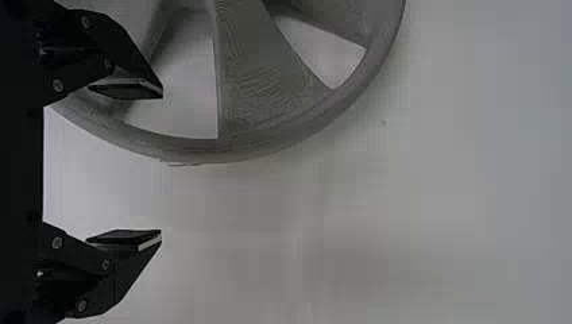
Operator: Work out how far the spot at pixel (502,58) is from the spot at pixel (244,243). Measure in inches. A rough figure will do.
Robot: 11 inches
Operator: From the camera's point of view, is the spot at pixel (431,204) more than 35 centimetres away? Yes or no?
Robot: No
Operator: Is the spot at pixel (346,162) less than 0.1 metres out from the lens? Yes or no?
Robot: No
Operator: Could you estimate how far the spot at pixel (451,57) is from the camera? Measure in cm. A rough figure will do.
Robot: 26 centimetres
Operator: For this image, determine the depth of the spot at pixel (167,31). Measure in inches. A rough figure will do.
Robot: 9 inches
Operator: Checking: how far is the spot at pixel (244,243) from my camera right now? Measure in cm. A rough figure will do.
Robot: 23 centimetres
